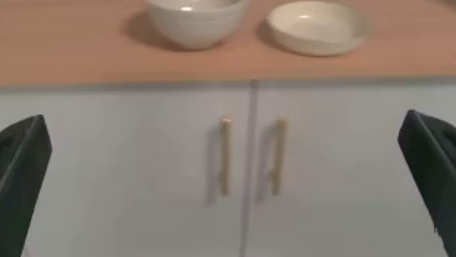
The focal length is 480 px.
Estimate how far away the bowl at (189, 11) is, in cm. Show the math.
Actual size ≈ 11.7 cm
Opposite edges: (148, 11), (244, 11)
Size in the image = 244 - 148 = 96 px
Distance from the camera = focal length × actual size / size in the image = 480 × 11.7 / 96 = 58.5 cm
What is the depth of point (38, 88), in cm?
59.3
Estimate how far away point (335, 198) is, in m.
0.749
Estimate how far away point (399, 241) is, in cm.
81.9
